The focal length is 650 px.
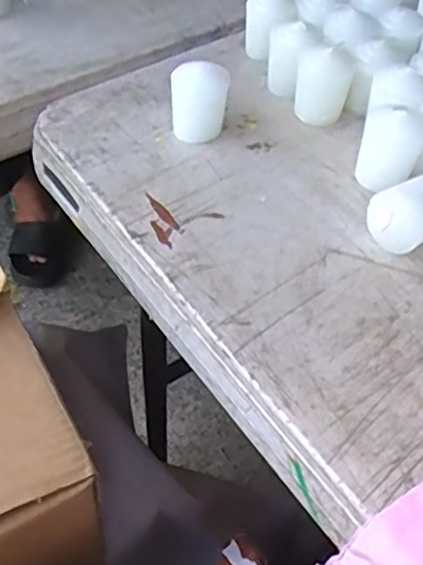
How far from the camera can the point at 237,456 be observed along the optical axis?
3.573 feet

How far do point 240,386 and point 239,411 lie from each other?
0.058 ft

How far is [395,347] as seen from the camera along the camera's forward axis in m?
0.364

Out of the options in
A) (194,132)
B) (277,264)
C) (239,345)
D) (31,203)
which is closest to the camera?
(239,345)

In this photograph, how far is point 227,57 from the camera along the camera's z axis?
0.545m

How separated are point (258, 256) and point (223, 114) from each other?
127 millimetres

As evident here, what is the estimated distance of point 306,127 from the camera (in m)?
0.489

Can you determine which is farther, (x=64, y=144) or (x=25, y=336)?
(x=64, y=144)

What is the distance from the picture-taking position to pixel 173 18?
1.885ft

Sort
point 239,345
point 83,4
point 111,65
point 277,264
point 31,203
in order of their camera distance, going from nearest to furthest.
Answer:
point 239,345
point 277,264
point 111,65
point 83,4
point 31,203

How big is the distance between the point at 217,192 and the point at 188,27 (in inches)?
8.27

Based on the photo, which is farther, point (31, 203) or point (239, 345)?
point (31, 203)

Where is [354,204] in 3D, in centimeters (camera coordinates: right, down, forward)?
(9.2, -5.0, 43.8)

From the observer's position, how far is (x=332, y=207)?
0.435m

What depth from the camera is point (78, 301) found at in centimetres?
133.4

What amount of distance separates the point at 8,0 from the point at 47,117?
16.0cm

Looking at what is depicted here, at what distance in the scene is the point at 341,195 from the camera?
44.5cm

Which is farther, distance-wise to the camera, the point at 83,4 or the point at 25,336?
the point at 83,4

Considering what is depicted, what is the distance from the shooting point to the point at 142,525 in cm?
55.2

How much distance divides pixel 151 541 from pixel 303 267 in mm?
305

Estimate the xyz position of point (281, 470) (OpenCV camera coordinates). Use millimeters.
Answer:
(38, 101, 348)

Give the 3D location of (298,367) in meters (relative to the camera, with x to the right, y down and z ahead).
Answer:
(0.047, 0.046, 0.354)

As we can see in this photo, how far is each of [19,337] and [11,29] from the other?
0.950ft
